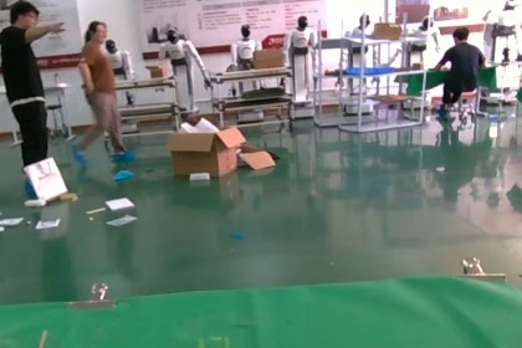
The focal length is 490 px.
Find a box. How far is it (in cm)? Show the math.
Position in the image: (198, 153)
Edges: (172, 156), (235, 151)
Span in the image = √((235 - 172)² + (156 - 151)²) = 63 px
True span ≈ 58.1 cm
Distance from the camera = focal length × true span / span in the image = 490 × 58.1 / 63 = 451.9 cm
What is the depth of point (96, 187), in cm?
465.5
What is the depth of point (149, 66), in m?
6.50
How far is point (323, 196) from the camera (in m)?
3.90
